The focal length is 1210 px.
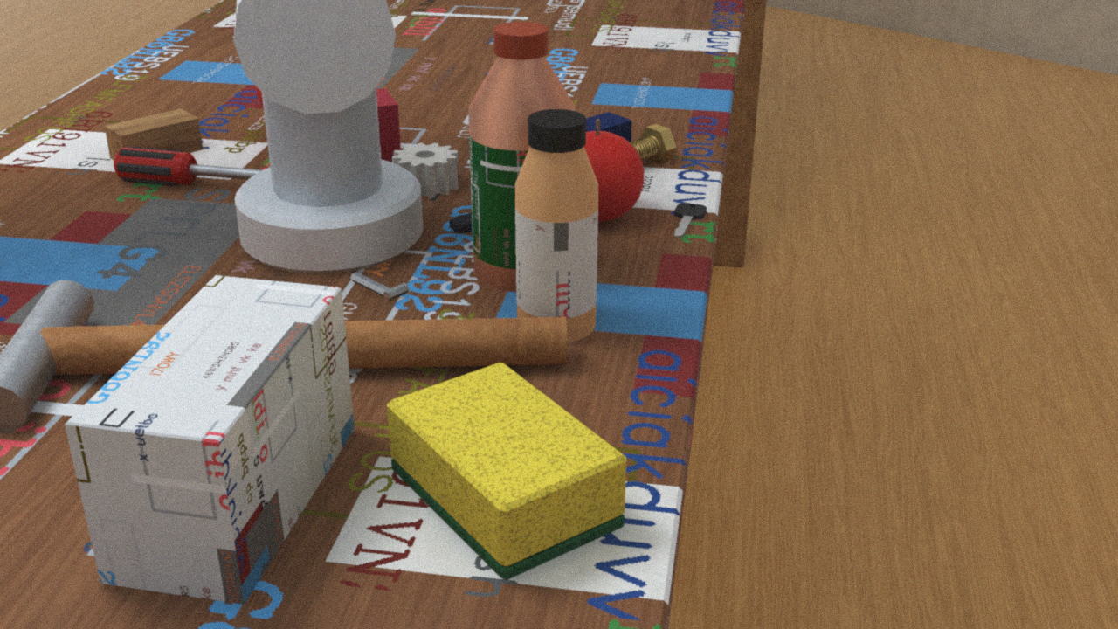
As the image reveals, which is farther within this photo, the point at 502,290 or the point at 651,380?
the point at 502,290

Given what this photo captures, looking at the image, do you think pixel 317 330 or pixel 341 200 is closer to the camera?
pixel 317 330

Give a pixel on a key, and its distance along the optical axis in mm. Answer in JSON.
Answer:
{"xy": [687, 216], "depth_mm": 800}

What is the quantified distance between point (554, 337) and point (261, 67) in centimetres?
22.5

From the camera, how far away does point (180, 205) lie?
818mm

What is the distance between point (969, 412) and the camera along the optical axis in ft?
6.664

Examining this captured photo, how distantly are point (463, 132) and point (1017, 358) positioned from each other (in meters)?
1.555

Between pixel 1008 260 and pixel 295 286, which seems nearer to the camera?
pixel 295 286

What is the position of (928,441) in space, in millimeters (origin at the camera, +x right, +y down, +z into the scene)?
(597, 206, 1955)

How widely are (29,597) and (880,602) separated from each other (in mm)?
1339

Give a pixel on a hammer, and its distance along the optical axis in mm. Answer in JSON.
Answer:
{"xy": [368, 346], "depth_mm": 613}

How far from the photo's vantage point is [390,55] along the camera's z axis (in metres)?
0.680

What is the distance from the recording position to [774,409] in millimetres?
2038

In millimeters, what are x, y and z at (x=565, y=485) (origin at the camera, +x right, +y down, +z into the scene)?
(3, 68, 482)

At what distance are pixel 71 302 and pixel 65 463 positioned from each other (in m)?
0.121

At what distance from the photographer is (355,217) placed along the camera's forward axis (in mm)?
716

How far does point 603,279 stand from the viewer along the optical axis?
2.368 ft

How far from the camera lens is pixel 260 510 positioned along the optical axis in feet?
1.567

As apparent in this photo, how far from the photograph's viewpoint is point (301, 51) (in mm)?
669
